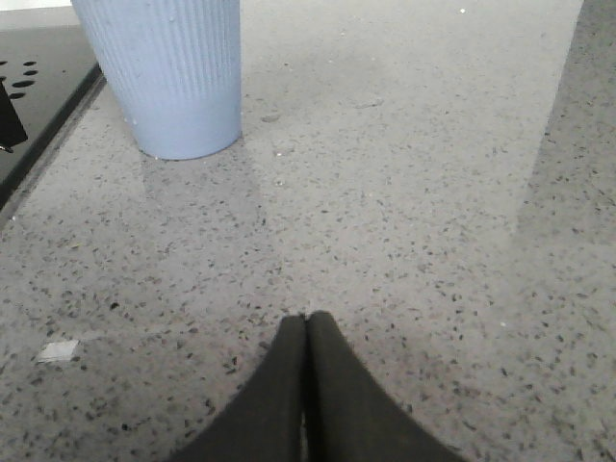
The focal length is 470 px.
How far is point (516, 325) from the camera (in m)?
0.15
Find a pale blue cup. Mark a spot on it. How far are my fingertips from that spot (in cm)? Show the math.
Where the fingertips would meet: at (314, 348), depth ≈ 11.7 cm
Pale blue cup: at (163, 73), depth ≈ 20.6 cm
Forward = object depth - fingertip depth = 20.6 - 11.7 = 8.9 cm
Right of the fingertips ≈ -6.5 cm
Down from the fingertips ≈ -9.6 cm
Total distance = √(forward² + right² + down²) = √(8.9² + (-6.5)² + (-9.6)²) = 14.6 cm
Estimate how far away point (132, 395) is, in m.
0.14
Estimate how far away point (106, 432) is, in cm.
12.8
